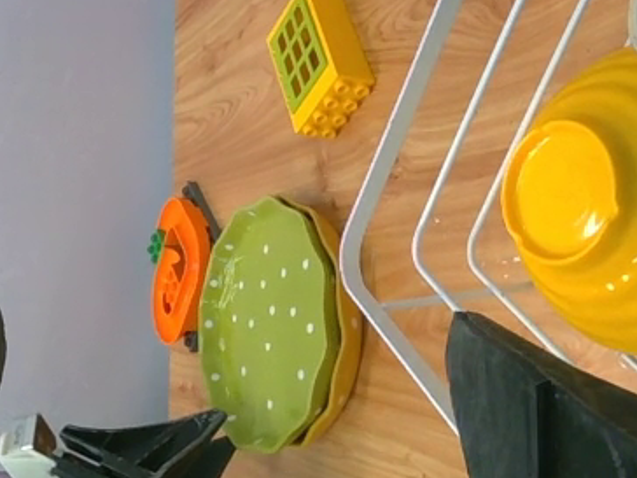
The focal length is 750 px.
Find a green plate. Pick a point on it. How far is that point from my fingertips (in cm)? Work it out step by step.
Where the fingertips would meet: at (221, 319), depth ≈ 14.9 cm
Green plate: at (266, 312), depth ≈ 59.3 cm
Forward = object depth − fingertip depth = 59.3 − 14.9 = 44.4 cm
Right of the fingertips ≈ 1.8 cm
Down from the fingertips ≈ 4.8 cm
Straight-line distance = √(forward² + right² + down²) = √(44.4² + 1.8² + 4.8²) = 44.7 cm
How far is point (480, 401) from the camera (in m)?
0.13
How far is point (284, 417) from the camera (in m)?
0.55
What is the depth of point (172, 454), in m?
0.54
